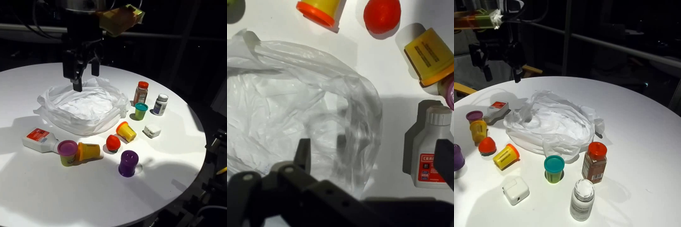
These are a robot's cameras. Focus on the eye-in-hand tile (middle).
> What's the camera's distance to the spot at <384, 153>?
371 millimeters
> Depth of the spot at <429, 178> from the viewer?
328 millimeters
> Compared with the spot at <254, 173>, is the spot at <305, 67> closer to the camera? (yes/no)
no
